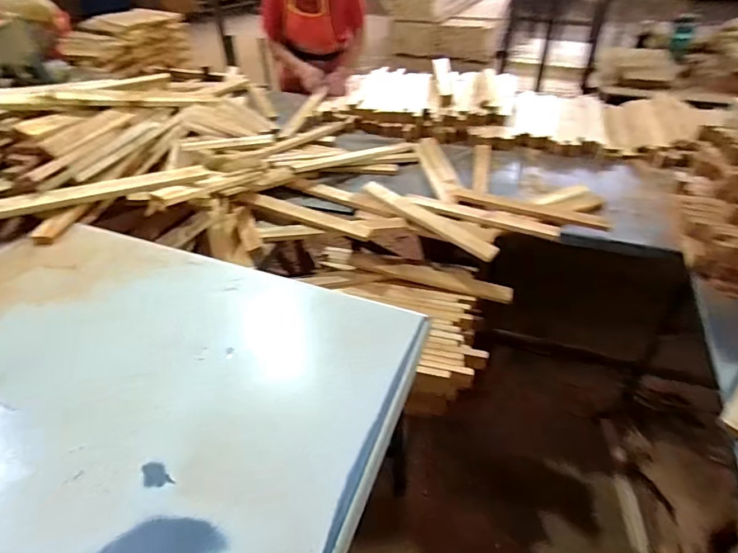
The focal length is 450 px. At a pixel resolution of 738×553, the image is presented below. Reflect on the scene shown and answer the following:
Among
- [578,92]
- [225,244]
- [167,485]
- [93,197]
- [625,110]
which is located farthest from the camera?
[578,92]

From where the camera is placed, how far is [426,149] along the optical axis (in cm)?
172.2

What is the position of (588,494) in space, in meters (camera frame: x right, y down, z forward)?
(0.686, 0.680, 1.404)

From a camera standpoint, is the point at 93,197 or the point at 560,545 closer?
the point at 93,197

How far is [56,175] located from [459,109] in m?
1.435

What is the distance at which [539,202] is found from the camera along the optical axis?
4.587 ft

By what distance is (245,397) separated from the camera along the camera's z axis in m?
0.709

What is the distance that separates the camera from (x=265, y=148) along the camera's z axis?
66.29 inches

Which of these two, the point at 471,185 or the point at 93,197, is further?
the point at 471,185

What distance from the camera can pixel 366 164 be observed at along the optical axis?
5.514ft

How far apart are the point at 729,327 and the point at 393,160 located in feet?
3.767

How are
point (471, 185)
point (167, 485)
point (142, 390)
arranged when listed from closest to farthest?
point (167, 485) → point (142, 390) → point (471, 185)

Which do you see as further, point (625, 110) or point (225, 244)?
point (625, 110)

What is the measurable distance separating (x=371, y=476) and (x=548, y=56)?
2388mm

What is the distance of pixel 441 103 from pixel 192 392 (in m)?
1.613

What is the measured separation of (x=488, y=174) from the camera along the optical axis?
5.216 feet

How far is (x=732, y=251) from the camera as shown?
3.697 feet

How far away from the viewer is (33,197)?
101.3 cm

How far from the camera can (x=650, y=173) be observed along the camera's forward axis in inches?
64.09

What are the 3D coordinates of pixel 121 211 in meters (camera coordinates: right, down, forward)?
(-0.655, -0.172, 1.186)

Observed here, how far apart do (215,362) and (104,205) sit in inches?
27.88

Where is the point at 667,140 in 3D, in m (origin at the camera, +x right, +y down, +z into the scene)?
(1.137, -0.522, 1.704)

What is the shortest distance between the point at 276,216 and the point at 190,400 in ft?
2.773
